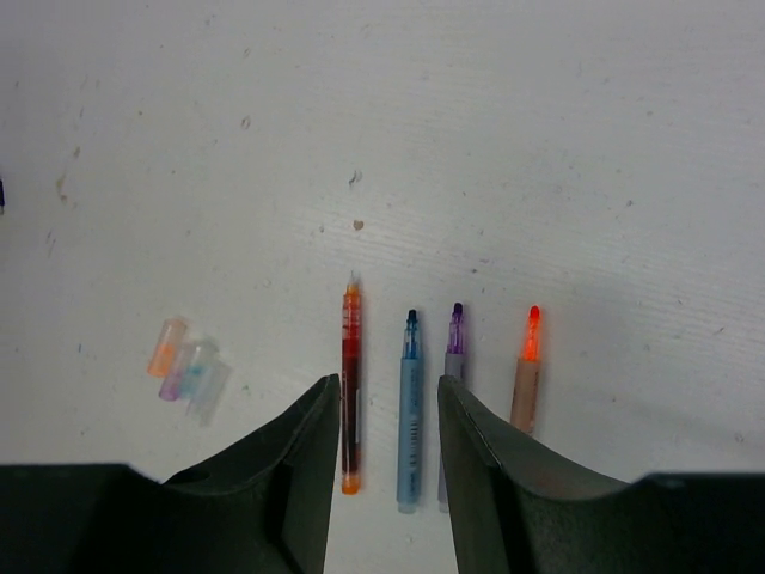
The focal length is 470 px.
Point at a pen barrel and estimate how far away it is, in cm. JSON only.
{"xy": [410, 405], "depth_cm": 24.3}
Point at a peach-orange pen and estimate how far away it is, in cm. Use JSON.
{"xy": [527, 370], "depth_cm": 22.5}
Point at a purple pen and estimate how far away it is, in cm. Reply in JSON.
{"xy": [456, 347], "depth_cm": 23.6}
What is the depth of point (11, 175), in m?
0.39
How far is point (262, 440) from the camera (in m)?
0.09
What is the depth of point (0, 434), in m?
0.39
